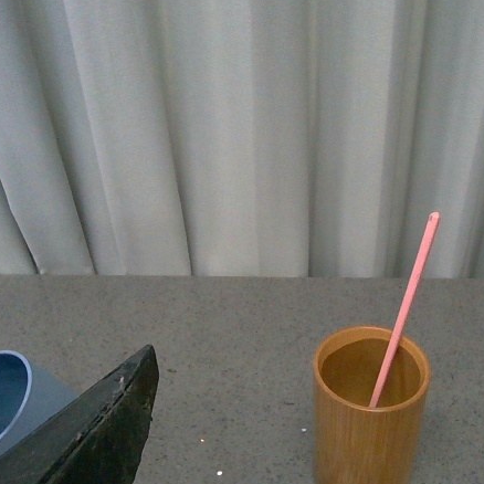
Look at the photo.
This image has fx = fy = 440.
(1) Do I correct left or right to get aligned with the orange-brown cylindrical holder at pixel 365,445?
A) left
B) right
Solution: B) right
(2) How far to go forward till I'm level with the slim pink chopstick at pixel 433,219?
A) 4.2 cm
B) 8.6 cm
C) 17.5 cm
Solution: C) 17.5 cm
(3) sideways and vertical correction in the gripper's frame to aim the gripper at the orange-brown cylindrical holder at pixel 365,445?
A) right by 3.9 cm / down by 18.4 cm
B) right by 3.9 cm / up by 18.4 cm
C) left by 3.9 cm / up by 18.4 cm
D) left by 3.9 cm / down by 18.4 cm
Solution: A) right by 3.9 cm / down by 18.4 cm
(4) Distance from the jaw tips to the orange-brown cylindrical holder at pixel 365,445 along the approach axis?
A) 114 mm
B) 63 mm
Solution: A) 114 mm
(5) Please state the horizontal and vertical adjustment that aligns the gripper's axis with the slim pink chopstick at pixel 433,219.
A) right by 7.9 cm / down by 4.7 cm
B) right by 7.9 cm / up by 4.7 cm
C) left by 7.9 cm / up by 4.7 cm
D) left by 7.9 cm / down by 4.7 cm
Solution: A) right by 7.9 cm / down by 4.7 cm
